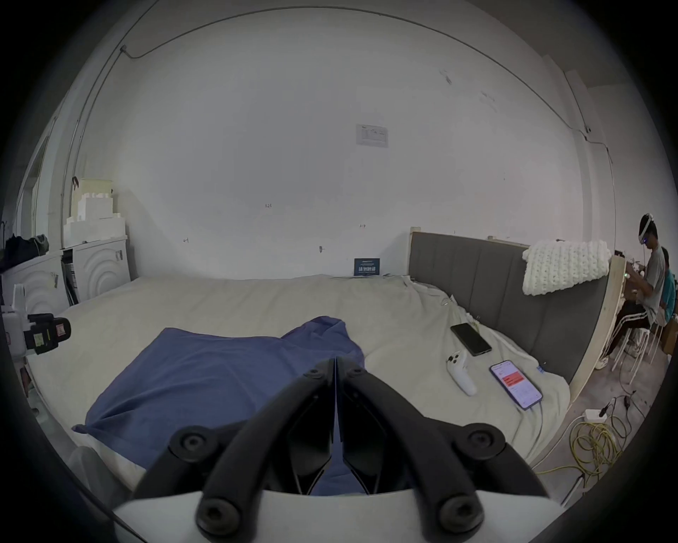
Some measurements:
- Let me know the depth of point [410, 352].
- Approx. 49.0 centimeters
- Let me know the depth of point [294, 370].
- Approx. 41.6 centimeters
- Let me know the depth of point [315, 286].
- Approx. 104.6 centimeters
